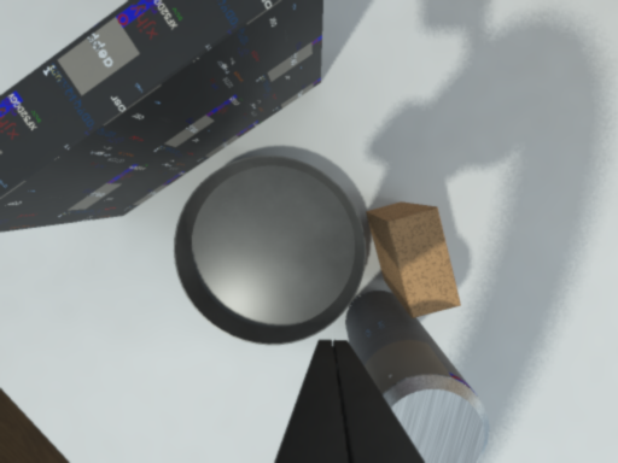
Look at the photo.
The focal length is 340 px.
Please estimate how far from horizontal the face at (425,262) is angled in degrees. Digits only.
0
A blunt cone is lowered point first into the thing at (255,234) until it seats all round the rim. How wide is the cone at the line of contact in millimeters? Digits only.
141
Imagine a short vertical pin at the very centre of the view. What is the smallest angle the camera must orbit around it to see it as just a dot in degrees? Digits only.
7
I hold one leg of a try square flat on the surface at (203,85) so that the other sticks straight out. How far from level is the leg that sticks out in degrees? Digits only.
0
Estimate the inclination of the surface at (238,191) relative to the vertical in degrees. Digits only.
90
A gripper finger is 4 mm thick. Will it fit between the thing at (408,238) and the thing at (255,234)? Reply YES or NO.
YES
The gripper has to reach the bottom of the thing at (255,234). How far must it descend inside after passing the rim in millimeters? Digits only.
21
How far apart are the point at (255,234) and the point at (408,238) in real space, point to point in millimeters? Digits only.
129
